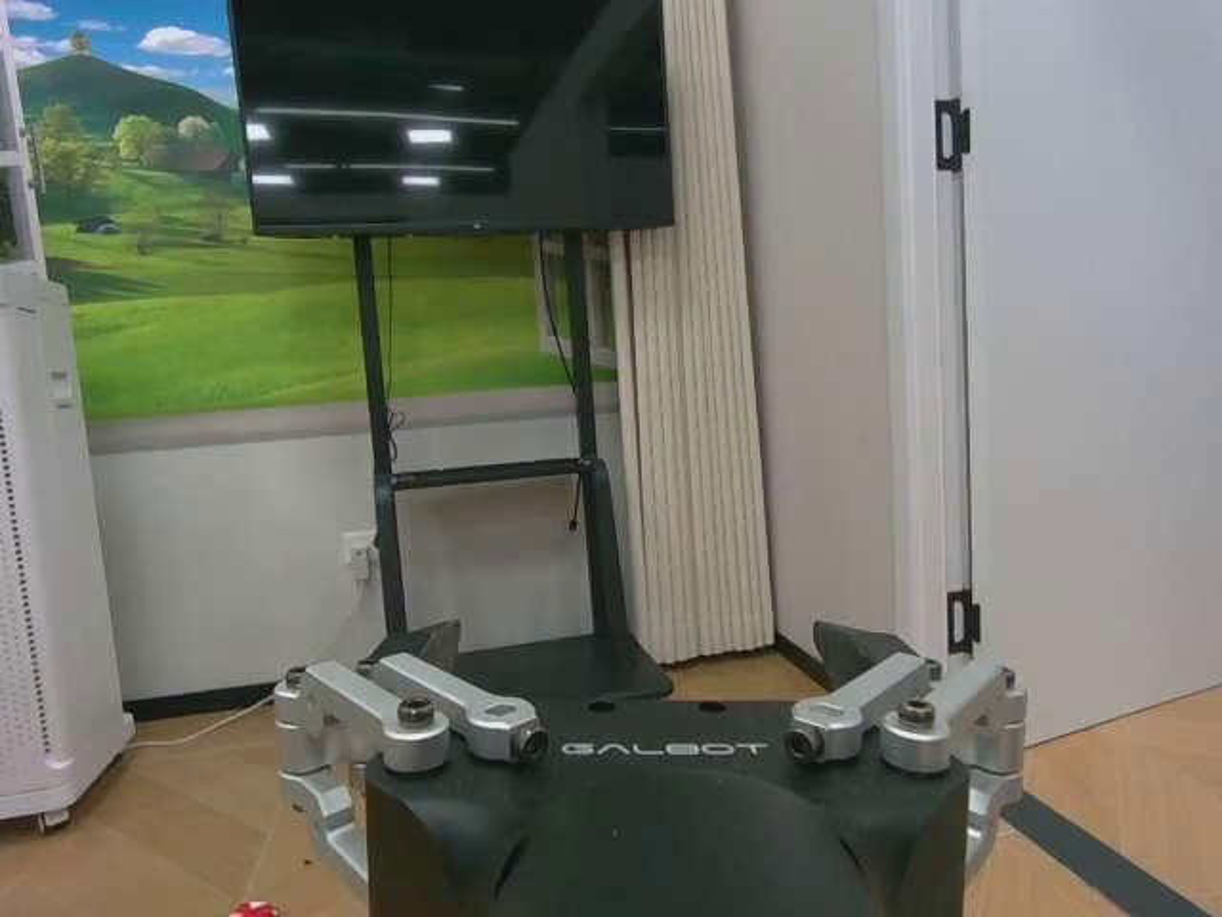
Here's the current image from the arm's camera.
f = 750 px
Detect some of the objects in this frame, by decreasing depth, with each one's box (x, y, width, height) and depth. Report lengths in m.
- beige curtain: [613, 0, 160, 663], 2.041 m
- white power outlet: [342, 531, 36, 52], 1.928 m
- black metal TV stand: [353, 233, 317, 464], 1.870 m
- black television: [229, 0, 445, 237], 1.621 m
- white door: [962, 0, 260, 739], 1.449 m
- white air purifier: [0, 267, 134, 560], 1.370 m

